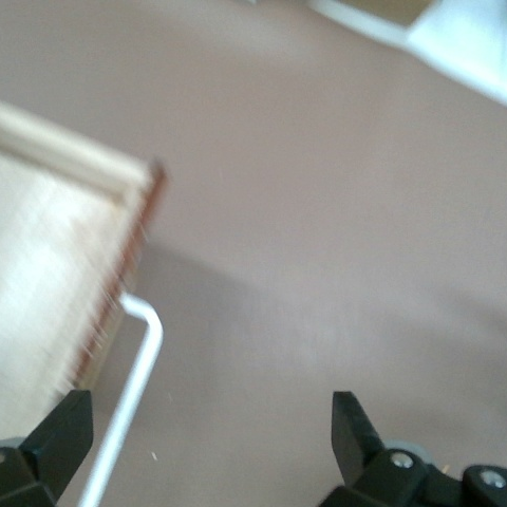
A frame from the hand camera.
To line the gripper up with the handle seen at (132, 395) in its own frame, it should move 9.0 cm left and 8.8 cm down.
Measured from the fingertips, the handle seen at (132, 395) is 25.0 cm away.
